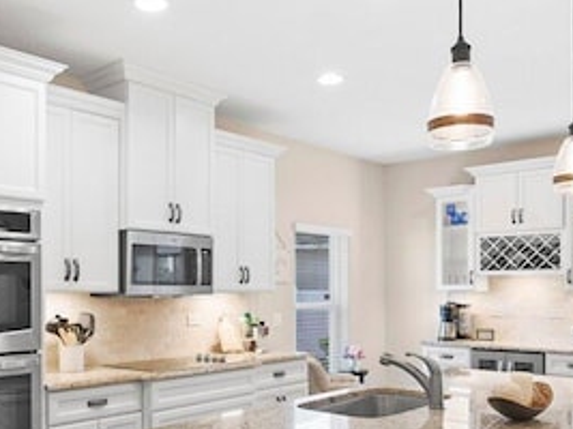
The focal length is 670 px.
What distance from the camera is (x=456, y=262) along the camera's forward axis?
651 cm

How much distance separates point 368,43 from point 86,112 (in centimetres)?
163

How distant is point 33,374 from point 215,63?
2.10m

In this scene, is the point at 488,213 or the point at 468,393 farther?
the point at 488,213

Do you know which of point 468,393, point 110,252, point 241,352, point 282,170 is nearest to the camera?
point 468,393

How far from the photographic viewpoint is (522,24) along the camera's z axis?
365cm

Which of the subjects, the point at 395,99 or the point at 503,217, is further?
the point at 503,217

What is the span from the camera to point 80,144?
12.4ft

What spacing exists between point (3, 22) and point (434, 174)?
4587mm

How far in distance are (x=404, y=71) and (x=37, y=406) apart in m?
2.92

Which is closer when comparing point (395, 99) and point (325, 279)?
point (395, 99)

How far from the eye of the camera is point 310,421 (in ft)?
7.33

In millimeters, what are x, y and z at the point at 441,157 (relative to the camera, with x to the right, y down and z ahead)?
(1491, -531, 6802)

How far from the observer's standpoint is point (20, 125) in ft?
10.7

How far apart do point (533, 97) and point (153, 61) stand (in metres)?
2.70

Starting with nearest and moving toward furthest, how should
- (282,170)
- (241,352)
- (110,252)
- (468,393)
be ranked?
(468,393)
(110,252)
(241,352)
(282,170)

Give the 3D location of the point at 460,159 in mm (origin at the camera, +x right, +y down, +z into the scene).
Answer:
(1661, -503, 6740)

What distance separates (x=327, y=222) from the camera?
250 inches

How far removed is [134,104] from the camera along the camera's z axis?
13.4 feet

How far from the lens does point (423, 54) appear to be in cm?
403

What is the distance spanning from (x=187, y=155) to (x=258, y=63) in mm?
757

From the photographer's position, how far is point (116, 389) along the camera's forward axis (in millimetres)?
3515

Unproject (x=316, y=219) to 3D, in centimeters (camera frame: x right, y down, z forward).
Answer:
(26, 7, 624)
